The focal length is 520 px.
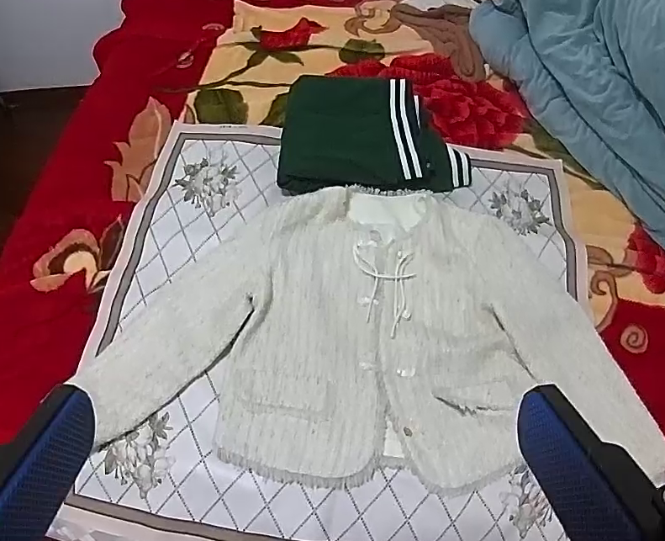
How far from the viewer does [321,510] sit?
0.66 m

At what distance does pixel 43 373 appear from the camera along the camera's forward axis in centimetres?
74.5

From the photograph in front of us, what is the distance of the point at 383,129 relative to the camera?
38.13 inches

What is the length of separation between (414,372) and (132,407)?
0.43 meters

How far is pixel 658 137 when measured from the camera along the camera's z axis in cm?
86.6

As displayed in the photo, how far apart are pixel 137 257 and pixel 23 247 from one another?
245 mm

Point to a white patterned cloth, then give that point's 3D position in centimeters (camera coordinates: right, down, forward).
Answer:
(166, 206), at (-31.5, -11.9, 93.9)

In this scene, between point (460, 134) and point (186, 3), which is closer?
point (460, 134)

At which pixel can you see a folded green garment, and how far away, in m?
(359, 145), 0.945 m

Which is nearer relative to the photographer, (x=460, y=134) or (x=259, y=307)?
(x=259, y=307)

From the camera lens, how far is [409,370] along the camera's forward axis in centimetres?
76.5

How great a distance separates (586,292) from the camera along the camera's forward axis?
0.84 m

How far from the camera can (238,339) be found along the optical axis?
79.5 cm

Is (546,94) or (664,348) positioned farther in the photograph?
(546,94)

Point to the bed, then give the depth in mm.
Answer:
(5,306), 793 mm

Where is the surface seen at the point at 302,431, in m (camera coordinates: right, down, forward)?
(-0.041, 0.229, 0.711)

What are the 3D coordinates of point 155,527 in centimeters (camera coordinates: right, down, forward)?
(-24.4, 36.8, 63.7)

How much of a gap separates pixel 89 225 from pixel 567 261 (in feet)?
2.94

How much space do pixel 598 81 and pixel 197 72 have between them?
931 millimetres

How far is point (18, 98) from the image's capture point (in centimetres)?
174.3
